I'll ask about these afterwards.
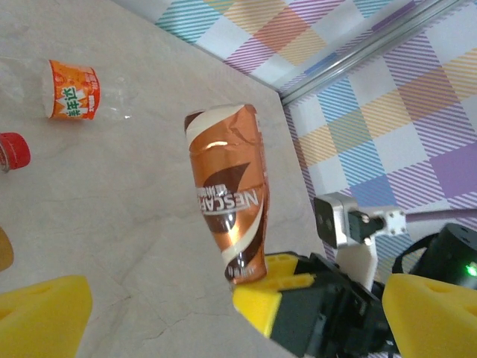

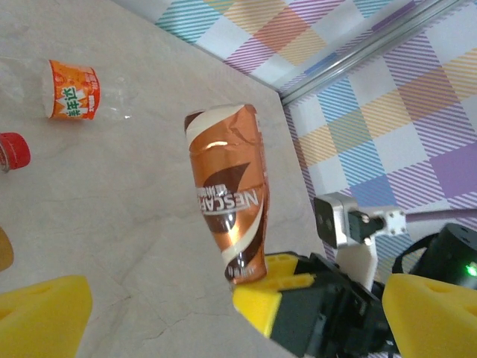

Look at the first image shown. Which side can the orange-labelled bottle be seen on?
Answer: Left
